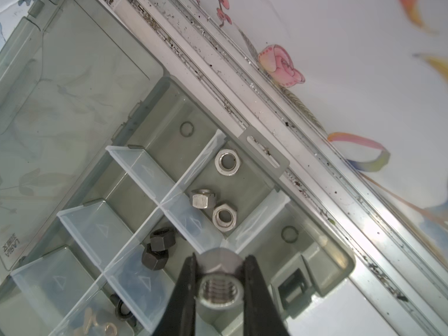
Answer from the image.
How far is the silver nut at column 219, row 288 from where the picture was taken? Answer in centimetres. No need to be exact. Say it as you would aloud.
nine centimetres

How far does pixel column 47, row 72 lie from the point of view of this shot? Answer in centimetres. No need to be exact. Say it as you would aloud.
twenty-two centimetres

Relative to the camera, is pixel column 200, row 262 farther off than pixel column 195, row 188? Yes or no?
no

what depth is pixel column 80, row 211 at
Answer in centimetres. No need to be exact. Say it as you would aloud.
eighteen centimetres

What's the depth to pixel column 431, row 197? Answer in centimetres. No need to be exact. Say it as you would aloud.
fifteen centimetres

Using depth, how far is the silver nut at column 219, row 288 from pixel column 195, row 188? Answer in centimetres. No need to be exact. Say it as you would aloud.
twelve centimetres

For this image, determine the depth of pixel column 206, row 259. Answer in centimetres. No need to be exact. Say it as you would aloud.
nine centimetres

